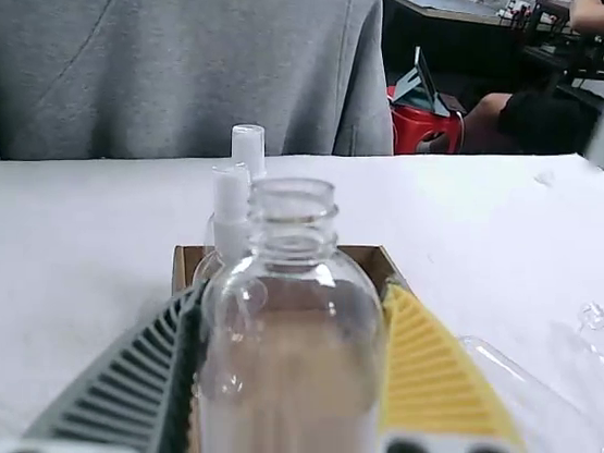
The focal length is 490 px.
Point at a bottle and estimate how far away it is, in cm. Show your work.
Location: (292, 368)
Edges: (202, 315), (381, 315)
Apparent size = 381 - 202 = 179 px
True size ~ 4.2 cm
Distance = focal length * true size / apparent size = 490 * 4.2 / 179 = 11.5 cm
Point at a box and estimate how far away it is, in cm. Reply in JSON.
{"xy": [373, 259], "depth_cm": 35.2}
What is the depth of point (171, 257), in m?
0.409
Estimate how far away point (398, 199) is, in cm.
54.4
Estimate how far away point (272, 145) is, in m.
0.565
